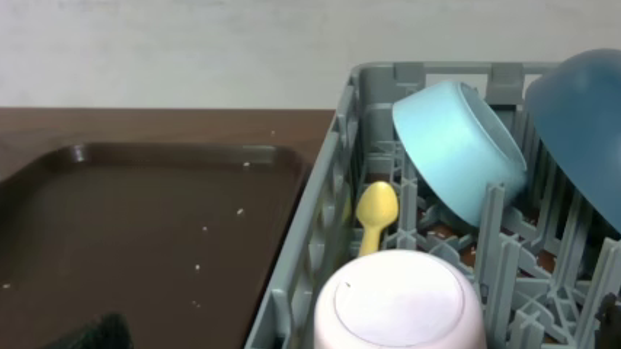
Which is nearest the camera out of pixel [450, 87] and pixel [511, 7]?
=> Pixel [450, 87]
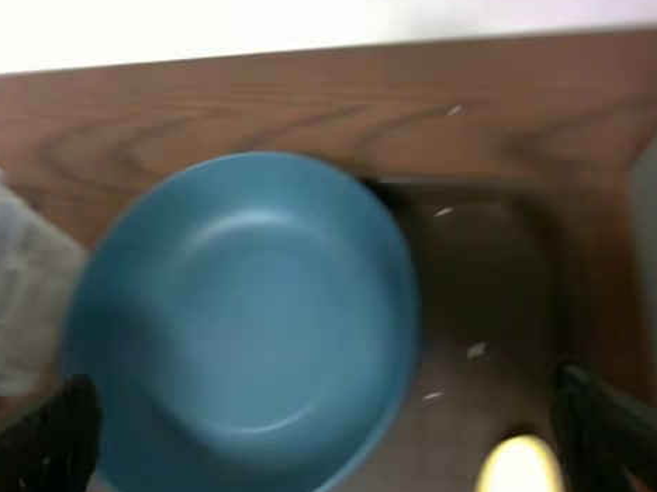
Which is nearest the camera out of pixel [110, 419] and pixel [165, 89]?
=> Pixel [110, 419]
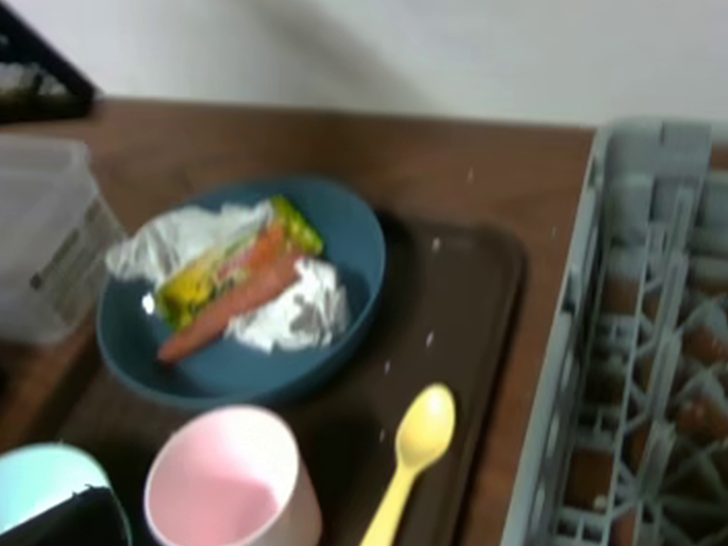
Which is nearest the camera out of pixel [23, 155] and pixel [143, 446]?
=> Pixel [143, 446]
